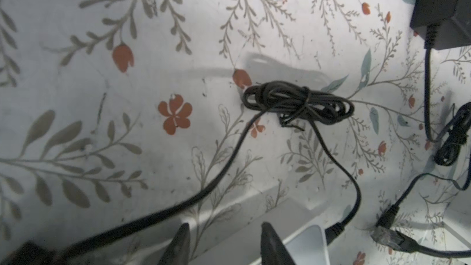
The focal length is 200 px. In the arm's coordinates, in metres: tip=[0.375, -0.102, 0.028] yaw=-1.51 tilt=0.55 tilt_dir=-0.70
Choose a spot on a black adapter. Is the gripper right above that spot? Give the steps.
Black adapter: at (450, 4)
Where the gripper would land: (212, 219)
Offset right in the picture ≈ 0.176 m
Offset up in the picture ≈ 0.128 m
Picture right, in the arm's axes = (cos(yaw), sin(yaw)) = (cos(-1.51), sin(-1.51)) = (0.061, -0.998)
Picture up, in the arm's axes = (-sin(yaw), cos(yaw)) = (0.998, 0.061)
Move = offset right × picture right + offset up × picture up = 0.176 × (0.061, -0.998) + 0.128 × (0.998, 0.061) = (0.138, -0.168) m
Goal = tip + move = (0.375, -0.102) + (0.138, -0.168) = (0.513, -0.270) m
Distance to move = √(0.138² + (-0.168)²) = 0.217 m
Lined up (within 0.02 m)? 0.217 ≥ 0.02, so no
